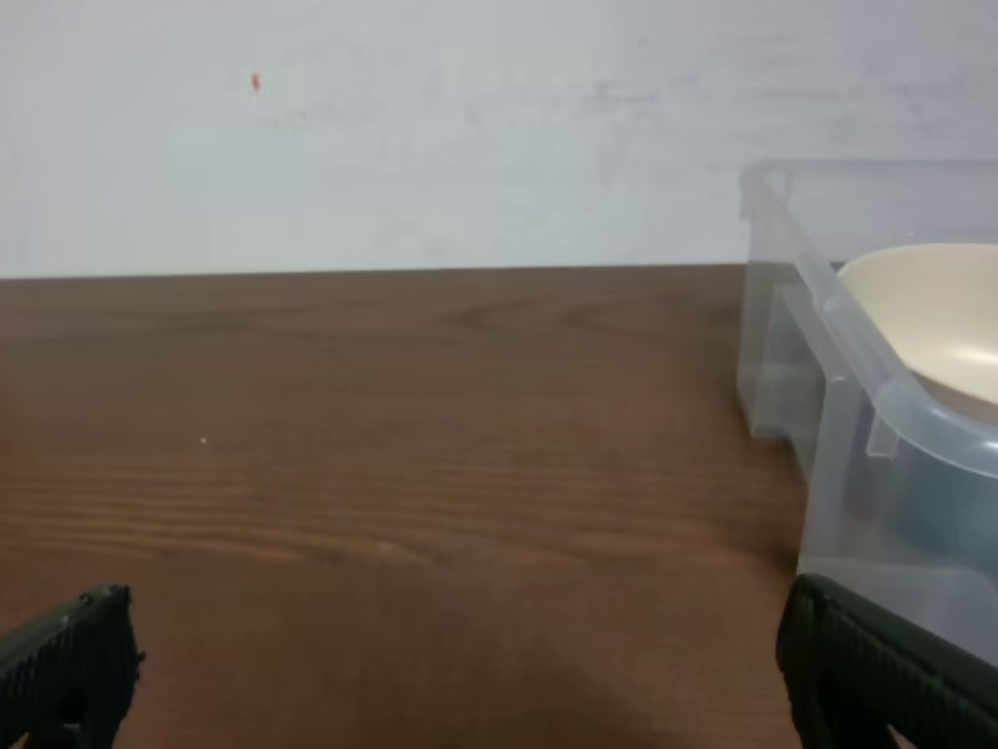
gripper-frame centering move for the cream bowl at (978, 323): right: 285 mm and down: 59 mm
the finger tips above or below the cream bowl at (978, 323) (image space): below
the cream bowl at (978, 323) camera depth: 357 mm
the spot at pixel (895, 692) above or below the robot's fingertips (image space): below
